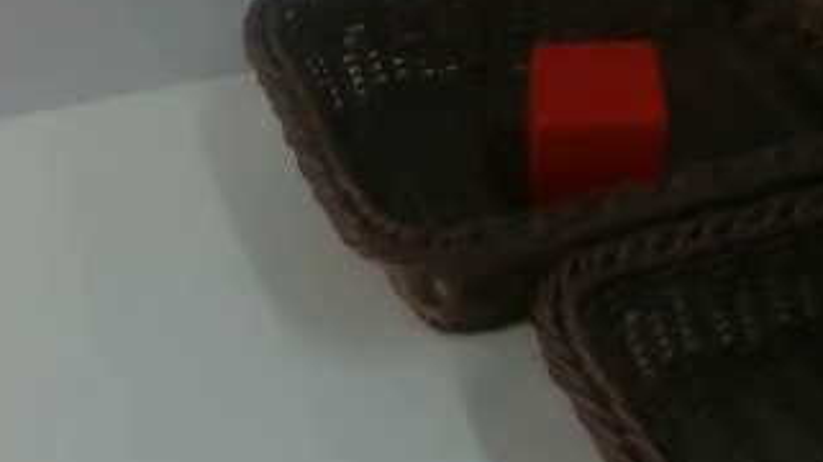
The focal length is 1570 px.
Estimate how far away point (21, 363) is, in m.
0.633
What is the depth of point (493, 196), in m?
0.656
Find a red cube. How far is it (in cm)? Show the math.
Position in the image: (596, 91)
Edges: (529, 123), (665, 123)
Apparent span = 665 − 529 = 136 px
Physical span ≈ 5.1 cm
Distance = focal length × physical span ÷ apparent span = 1570 × 5.1 ÷ 136 = 58.9 cm
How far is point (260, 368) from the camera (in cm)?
62.1
